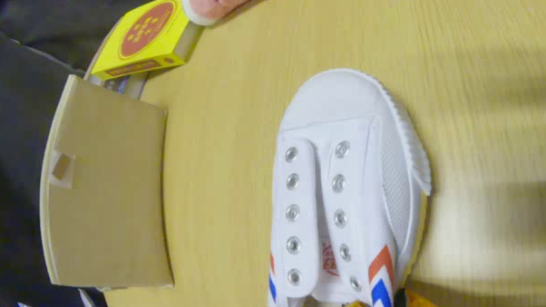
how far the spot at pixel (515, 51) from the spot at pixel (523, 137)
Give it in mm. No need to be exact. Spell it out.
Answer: Sixty-seven millimetres
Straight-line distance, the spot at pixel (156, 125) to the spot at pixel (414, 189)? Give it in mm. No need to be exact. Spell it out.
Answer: Three hundred forty-one millimetres
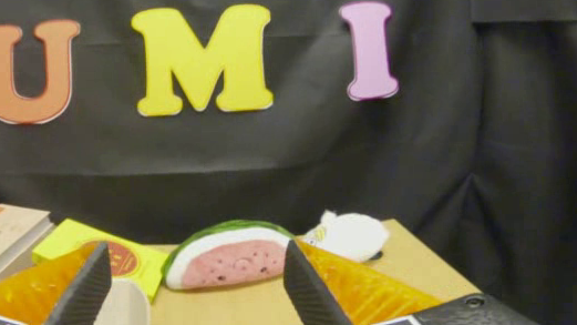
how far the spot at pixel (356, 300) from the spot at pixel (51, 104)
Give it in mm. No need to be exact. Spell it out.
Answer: Nine hundred five millimetres
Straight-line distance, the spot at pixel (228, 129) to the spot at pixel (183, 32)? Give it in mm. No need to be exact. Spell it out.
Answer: Two hundred ninety-seven millimetres
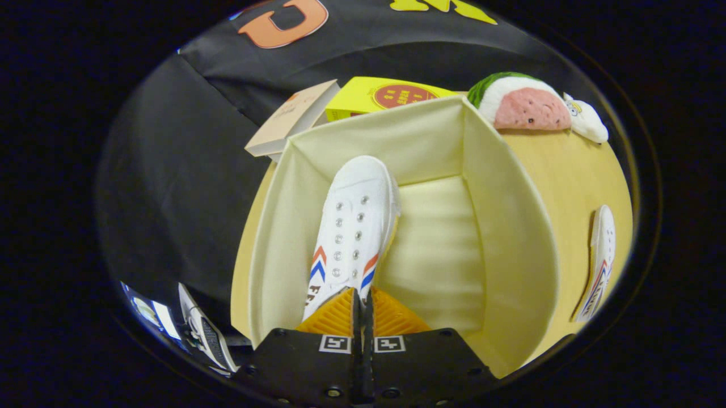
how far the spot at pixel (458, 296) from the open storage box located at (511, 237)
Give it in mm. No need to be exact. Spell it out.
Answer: One hundred millimetres
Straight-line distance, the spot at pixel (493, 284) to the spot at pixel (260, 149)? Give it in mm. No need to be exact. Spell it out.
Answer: Four hundred forty-eight millimetres
